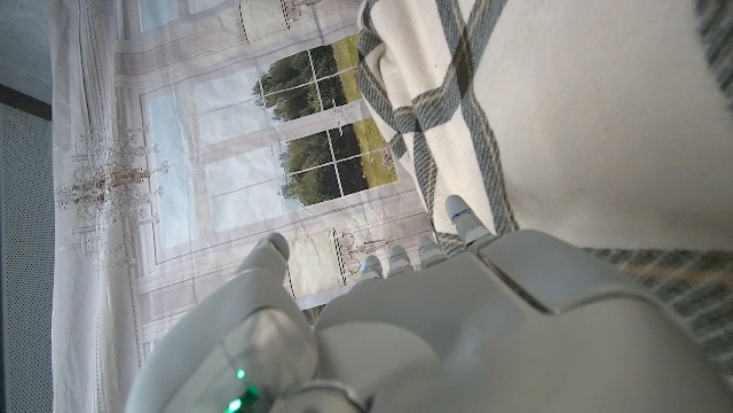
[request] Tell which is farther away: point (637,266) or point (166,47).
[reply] Point (166,47) lies farther out.
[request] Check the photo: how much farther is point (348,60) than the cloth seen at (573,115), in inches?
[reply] Roughly 18.7in.
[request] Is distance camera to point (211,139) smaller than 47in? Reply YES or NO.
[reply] YES
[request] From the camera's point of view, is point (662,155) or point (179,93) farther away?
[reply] Looks like point (179,93).
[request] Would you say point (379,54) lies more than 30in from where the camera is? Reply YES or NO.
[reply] NO
